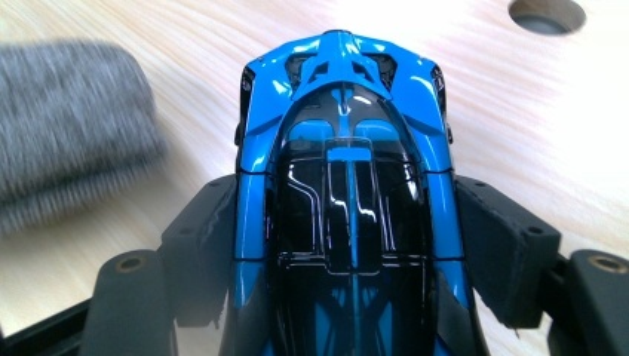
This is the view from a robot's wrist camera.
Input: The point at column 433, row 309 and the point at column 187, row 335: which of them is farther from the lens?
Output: point at column 187, row 335
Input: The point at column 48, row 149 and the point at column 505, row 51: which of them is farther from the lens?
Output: point at column 505, row 51
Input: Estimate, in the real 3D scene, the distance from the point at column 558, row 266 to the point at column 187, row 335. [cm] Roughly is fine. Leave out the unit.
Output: 14
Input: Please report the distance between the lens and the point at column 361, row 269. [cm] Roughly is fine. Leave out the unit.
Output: 7
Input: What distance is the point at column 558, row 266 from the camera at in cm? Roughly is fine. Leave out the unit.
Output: 7
